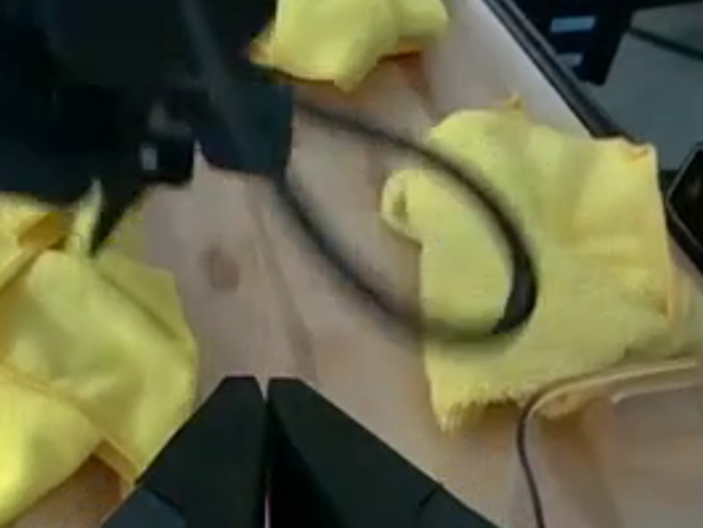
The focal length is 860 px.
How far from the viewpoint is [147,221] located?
478 millimetres

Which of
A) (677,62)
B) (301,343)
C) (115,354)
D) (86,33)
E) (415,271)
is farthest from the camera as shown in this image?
(677,62)

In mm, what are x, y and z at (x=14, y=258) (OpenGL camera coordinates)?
(-161, 3, -392)

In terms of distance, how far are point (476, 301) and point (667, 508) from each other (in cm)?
11.6

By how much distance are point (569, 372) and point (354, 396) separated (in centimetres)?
9.4

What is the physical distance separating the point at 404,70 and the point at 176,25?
42.0 centimetres

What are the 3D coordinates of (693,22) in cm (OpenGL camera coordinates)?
(93.0, 67.1, -259.9)

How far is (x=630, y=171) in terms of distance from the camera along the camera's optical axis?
17.80 inches

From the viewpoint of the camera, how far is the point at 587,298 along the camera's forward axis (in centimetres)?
37.9

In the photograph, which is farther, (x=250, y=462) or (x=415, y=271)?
(x=415, y=271)

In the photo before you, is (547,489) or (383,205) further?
(383,205)

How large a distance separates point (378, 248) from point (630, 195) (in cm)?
12.7

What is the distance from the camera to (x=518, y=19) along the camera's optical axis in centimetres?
68.5

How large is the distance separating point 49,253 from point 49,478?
118 mm

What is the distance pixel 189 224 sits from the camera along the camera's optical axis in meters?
0.48

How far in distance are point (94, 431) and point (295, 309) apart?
0.440 ft

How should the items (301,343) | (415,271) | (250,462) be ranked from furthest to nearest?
(415,271)
(301,343)
(250,462)

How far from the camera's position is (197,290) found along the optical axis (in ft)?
1.46

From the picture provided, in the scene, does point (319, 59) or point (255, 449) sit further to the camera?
point (319, 59)

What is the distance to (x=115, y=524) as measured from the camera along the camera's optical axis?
0.215 feet

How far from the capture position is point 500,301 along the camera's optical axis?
0.39 m

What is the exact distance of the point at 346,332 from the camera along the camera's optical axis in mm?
437

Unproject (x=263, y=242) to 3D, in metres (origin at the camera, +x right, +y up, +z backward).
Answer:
(-0.050, 0.012, -0.477)
